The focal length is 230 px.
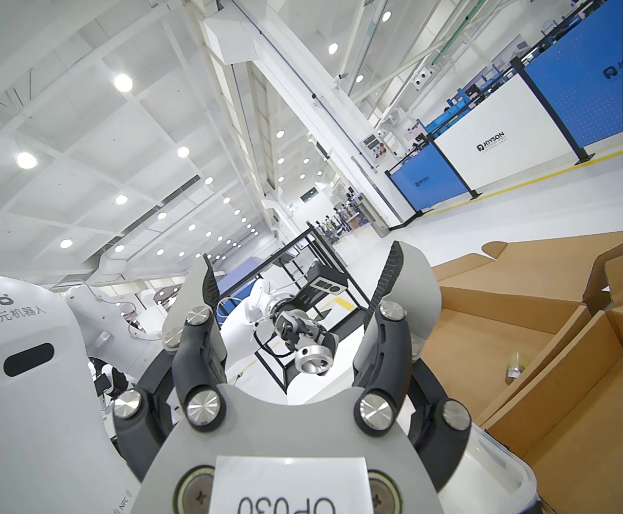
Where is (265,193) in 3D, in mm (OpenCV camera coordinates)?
(-840, -1420, 5728)

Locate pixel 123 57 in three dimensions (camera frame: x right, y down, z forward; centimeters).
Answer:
(-187.0, -209.6, 232.7)

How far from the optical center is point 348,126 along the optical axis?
3059mm

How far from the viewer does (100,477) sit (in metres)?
0.28

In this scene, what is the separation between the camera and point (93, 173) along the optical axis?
3120 millimetres

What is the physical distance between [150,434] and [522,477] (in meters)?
0.26

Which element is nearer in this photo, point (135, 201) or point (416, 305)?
point (416, 305)

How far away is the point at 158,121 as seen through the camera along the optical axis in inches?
127.55

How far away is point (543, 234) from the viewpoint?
5.374 feet

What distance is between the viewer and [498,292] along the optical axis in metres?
0.39

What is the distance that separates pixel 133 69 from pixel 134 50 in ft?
0.70

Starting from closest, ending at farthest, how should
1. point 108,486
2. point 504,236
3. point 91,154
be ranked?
1. point 108,486
2. point 504,236
3. point 91,154

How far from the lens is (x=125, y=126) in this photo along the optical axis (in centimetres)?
294.6

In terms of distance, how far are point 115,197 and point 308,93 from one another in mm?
3414

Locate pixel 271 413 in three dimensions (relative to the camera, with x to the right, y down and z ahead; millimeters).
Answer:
(-7, 42, 61)

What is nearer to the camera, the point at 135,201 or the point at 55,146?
the point at 55,146

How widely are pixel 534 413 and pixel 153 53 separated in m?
3.85

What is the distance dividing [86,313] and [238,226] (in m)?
5.92

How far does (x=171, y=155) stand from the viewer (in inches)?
151.89

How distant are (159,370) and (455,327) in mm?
561

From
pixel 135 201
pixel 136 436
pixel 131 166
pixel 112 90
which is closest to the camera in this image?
pixel 136 436

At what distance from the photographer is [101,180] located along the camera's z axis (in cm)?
331.8

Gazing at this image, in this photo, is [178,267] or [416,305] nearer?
[416,305]
